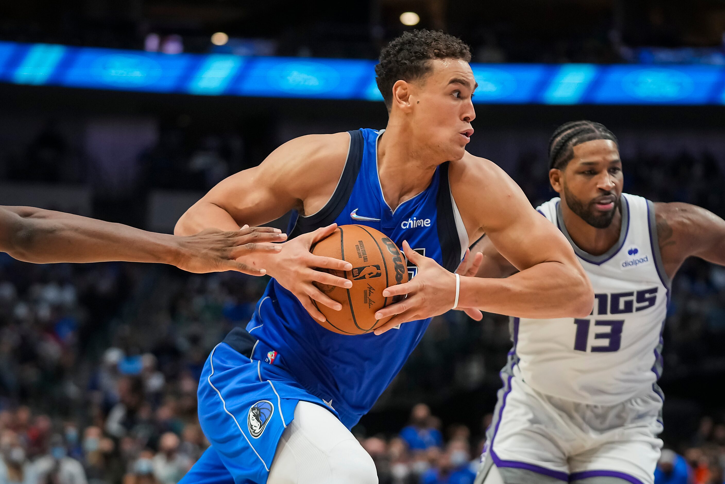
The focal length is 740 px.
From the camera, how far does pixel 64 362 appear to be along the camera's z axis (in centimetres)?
1264

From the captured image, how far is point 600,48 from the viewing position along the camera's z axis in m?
15.9

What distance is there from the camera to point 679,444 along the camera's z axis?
37.0 feet

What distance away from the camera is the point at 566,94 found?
51.3ft

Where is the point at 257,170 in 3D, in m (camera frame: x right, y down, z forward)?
(-0.46, -0.31, 3.25)

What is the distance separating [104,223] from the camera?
8.98 feet

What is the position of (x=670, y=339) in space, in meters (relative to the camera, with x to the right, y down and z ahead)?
(5.46, 1.73, 13.16)

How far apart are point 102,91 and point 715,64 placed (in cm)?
1319

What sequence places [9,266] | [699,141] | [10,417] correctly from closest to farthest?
[10,417] < [9,266] < [699,141]

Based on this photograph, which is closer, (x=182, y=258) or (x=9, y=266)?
(x=182, y=258)

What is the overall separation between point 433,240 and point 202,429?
4.33 feet

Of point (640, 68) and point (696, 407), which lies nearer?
point (696, 407)

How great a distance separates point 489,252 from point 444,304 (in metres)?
1.30

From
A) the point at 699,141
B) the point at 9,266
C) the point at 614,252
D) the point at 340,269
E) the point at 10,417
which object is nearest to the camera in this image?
the point at 340,269

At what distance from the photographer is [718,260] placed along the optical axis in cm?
395

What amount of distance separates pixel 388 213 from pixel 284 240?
1.70 feet

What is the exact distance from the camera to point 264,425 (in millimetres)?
2848

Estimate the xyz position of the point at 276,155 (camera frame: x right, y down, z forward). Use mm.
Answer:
(-378, -381, 3256)

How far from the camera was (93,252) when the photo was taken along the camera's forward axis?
106 inches

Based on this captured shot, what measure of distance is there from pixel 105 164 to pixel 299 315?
16618 millimetres

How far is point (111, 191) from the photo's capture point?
57.5ft

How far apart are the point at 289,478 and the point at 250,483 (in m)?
0.29

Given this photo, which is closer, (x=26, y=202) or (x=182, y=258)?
(x=182, y=258)
